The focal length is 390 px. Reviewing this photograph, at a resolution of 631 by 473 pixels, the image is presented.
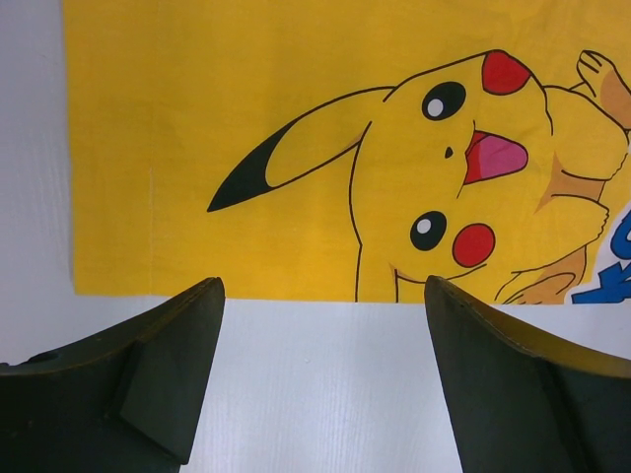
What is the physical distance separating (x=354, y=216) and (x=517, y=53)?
0.148 metres

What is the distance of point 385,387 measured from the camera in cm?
31.4

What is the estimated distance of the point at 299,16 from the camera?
8.21 inches

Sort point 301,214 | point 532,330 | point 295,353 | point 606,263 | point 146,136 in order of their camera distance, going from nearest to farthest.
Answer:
1. point 532,330
2. point 146,136
3. point 301,214
4. point 295,353
5. point 606,263

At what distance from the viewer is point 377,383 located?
12.23 inches

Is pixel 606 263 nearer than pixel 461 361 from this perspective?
No

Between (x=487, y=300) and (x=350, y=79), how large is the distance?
0.667 feet

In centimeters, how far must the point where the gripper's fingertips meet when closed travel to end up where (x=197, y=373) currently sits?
5.5

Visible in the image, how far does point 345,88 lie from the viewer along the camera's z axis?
22.7 cm

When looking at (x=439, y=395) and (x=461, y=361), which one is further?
(x=439, y=395)

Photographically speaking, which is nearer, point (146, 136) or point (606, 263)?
point (146, 136)

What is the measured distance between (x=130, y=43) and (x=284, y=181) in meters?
0.107

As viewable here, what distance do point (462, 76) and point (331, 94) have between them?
0.086m

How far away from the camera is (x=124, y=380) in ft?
0.253

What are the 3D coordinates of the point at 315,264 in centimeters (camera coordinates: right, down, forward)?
(-0.3, 1.8, 26.0)

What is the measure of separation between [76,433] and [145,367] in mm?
22

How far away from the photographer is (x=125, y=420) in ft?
0.253

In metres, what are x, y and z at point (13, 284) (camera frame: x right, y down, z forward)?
(-0.175, 0.027, 0.217)

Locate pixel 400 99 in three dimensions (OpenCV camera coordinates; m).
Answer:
(0.050, -0.085, 0.237)

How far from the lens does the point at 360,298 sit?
0.913ft

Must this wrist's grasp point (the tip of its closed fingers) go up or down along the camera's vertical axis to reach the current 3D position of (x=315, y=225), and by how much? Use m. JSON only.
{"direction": "up", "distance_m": 0.027}

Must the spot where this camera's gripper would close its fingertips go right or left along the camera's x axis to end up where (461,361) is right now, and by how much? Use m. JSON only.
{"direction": "right", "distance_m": 0.039}

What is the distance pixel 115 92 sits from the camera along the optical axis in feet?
0.652

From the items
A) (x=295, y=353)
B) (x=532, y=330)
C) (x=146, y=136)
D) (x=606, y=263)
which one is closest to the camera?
(x=532, y=330)

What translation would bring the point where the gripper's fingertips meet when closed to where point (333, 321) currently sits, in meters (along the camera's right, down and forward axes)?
(0.009, 0.042, 0.131)

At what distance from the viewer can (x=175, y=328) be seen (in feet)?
0.335
